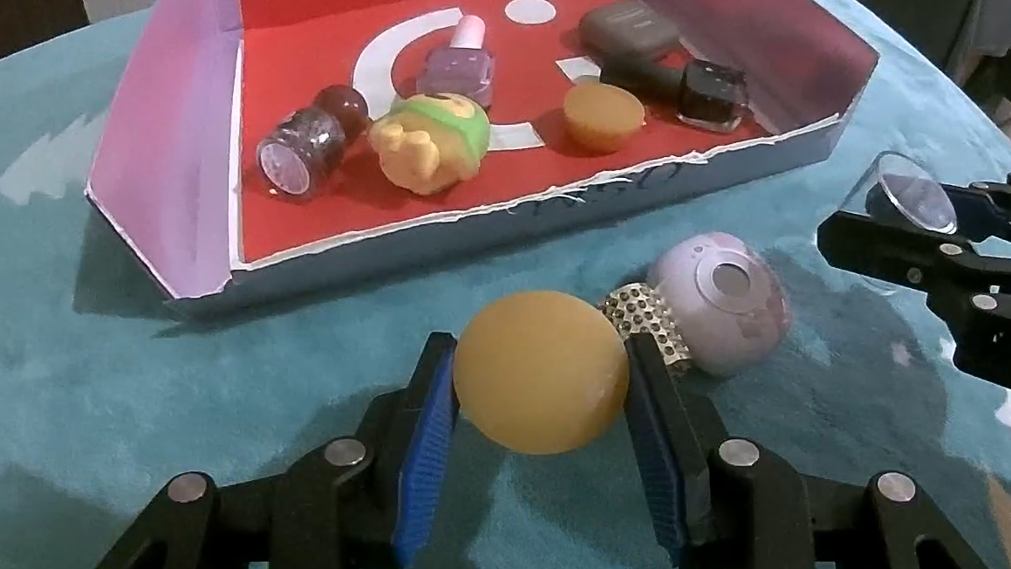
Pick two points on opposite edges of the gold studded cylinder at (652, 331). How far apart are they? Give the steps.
Real size ≈ 3.4 cm
Edge pixels: (619, 287), (683, 372)
Size in pixels = sqrt((683 - 619)^2 + (372 - 287)^2) = 106 px
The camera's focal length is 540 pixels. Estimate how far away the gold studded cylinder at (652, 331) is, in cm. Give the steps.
Distance = focal length * real size / size in pixels = 540 * 3.4 / 106 = 17.3 cm
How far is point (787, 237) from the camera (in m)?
0.22
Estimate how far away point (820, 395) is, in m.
0.17
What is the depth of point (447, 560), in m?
0.13
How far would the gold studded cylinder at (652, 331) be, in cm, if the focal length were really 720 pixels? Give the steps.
Distance = focal length * real size / size in pixels = 720 * 3.4 / 106 = 23.1 cm
